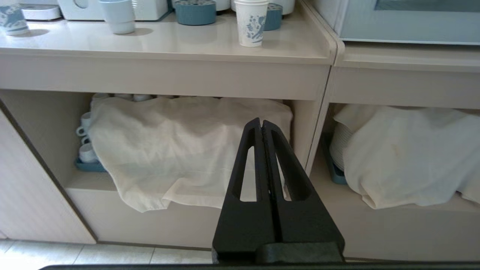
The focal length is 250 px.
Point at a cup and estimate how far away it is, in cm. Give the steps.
Pixel: (119, 18)
Opposite edges: (104, 17), (134, 17)
Span in pixels = 134 − 104 = 30 px
Physical span ≈ 7.0 cm
Depth = focal length × physical span / span in pixels = 250 × 7.0 / 30 = 58.3 cm
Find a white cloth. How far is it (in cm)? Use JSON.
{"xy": [165, 141], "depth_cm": 80.9}
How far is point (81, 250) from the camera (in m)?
1.06
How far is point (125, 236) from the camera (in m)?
1.03
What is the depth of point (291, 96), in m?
0.57
